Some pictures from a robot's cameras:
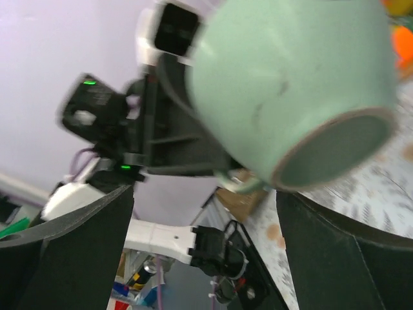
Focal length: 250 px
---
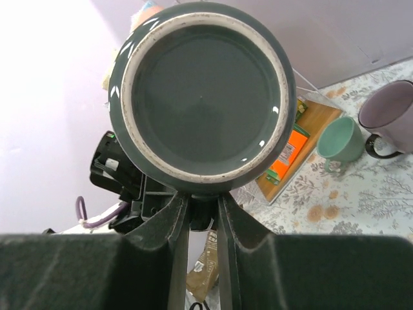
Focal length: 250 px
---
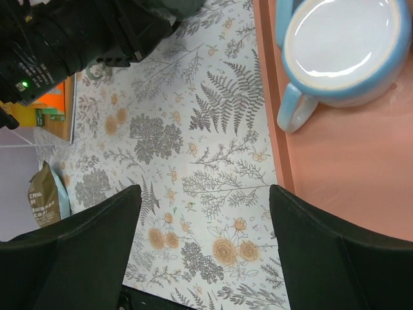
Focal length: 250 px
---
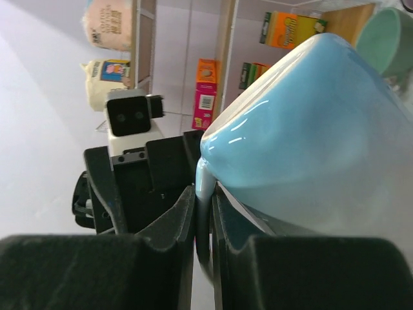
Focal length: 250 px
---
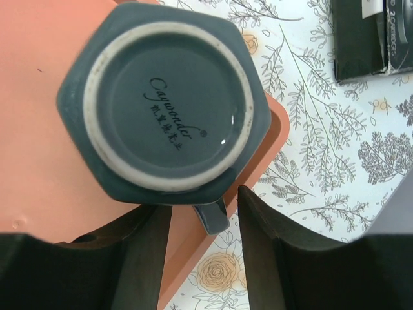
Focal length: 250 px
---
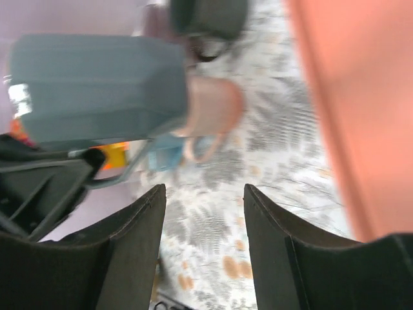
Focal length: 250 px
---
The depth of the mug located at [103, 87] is 15 cm.
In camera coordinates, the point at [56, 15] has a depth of 59 cm.
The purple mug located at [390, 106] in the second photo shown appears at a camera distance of 43 cm.
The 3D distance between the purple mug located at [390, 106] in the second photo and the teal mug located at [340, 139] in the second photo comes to 12 cm.
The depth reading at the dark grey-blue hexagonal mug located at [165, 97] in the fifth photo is 7 cm.
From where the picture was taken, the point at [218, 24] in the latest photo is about 33 cm away.
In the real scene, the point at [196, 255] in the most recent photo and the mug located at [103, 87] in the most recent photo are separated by 46 cm, point to point.
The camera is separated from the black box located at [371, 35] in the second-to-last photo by 18 cm.
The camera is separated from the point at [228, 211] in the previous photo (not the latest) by 18 cm.
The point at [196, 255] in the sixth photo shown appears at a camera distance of 54 cm.
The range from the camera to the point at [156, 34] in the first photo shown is 23 cm.
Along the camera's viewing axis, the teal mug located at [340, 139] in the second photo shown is 54 cm out.
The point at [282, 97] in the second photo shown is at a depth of 10 cm.
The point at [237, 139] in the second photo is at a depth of 11 cm.
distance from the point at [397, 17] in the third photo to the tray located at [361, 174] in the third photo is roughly 15 cm
